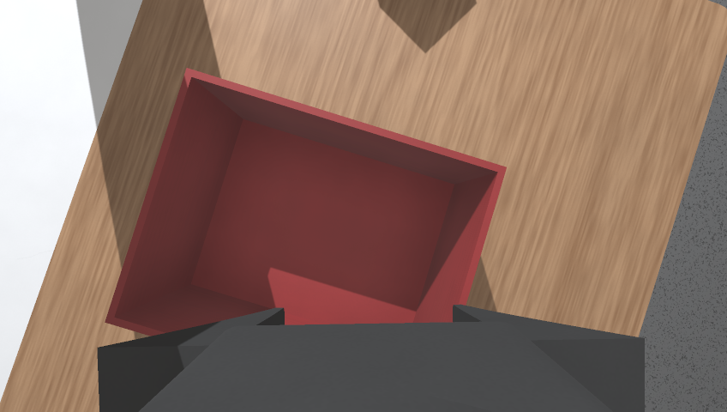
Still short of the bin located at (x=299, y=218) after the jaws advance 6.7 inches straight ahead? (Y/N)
N

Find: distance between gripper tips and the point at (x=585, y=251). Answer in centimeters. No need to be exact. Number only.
18

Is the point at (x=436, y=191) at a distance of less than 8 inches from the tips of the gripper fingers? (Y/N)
Y

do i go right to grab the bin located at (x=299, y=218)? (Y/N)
N

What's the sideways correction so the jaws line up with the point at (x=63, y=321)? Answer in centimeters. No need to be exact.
left 21

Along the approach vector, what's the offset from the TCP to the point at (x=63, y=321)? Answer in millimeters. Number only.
75

